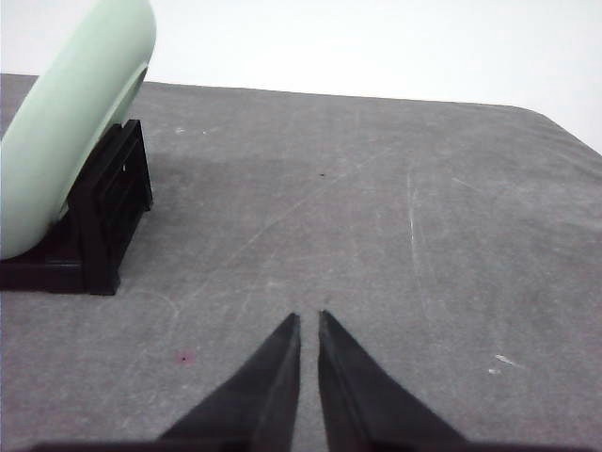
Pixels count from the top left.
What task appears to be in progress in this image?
The task may involve placing a dish in the black rack or removing one from it.
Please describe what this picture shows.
A pale green, rounded dish-like object stands upright in a black rack at the left of a scuffed dark grey surface, with the dark tips of a gripper visible at the bottom edge.
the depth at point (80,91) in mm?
204 millimetres
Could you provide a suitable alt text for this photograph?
Pale green dish-like object in a black rack on a grey surface, seen from above a gripper.
